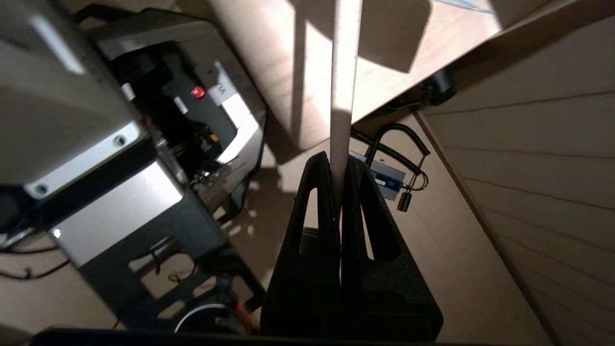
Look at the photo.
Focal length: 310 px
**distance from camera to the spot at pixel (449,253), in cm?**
117.9 cm.

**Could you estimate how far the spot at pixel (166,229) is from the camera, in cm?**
I'd say 36.1 cm.

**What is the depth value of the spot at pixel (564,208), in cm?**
I'd say 71.2 cm.

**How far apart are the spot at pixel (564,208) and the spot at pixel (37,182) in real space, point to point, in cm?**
About 96.6 cm, straight-line.

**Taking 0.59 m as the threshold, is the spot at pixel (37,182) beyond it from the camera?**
No.

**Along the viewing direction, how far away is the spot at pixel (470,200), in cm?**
It's 113.5 cm away.

